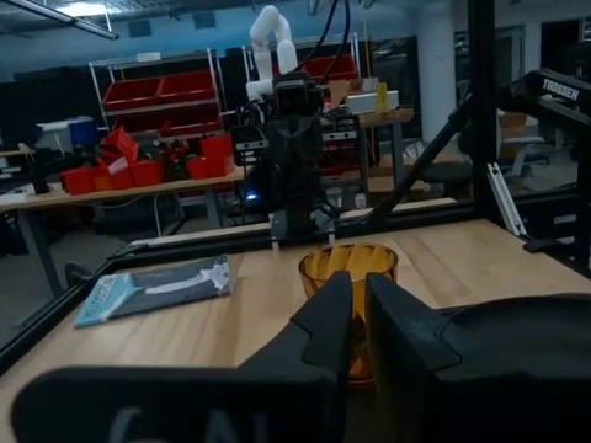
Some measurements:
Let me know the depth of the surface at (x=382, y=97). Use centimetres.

about 230 cm

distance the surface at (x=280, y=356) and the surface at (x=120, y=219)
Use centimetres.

about 338 cm

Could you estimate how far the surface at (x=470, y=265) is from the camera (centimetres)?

about 57 cm

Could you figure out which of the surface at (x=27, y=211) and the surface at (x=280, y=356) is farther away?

the surface at (x=27, y=211)

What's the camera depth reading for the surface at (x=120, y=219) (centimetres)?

about 317 cm

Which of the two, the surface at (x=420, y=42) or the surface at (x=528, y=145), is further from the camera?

the surface at (x=420, y=42)

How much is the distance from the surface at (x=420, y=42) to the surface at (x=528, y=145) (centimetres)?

about 248 cm

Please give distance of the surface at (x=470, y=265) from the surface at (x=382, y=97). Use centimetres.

about 192 cm

